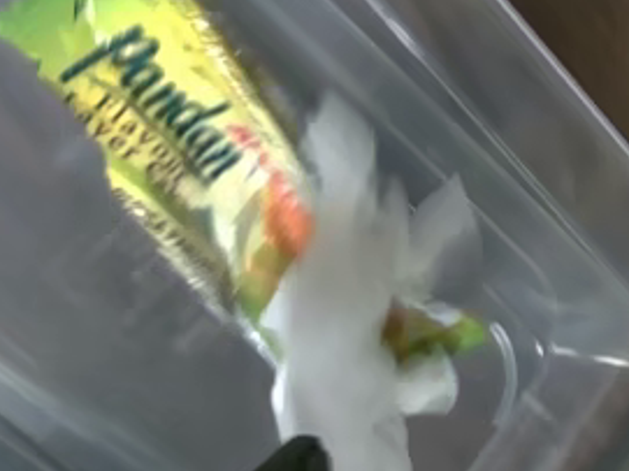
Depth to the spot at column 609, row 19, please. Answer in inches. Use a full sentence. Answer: From the viewpoint of this photo, the spot at column 609, row 19 is 9.7 inches away.
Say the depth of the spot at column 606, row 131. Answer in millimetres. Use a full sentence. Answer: The spot at column 606, row 131 appears at a camera distance of 245 millimetres.
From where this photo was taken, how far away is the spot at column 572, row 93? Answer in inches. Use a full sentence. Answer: The spot at column 572, row 93 has a depth from the camera of 9.6 inches.
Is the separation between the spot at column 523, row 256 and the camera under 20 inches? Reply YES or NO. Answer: YES
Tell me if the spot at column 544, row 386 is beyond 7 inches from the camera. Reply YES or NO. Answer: YES
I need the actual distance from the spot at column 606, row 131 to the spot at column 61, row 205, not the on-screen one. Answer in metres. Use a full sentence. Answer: The distance from the spot at column 606, row 131 to the spot at column 61, row 205 is 0.168 metres.
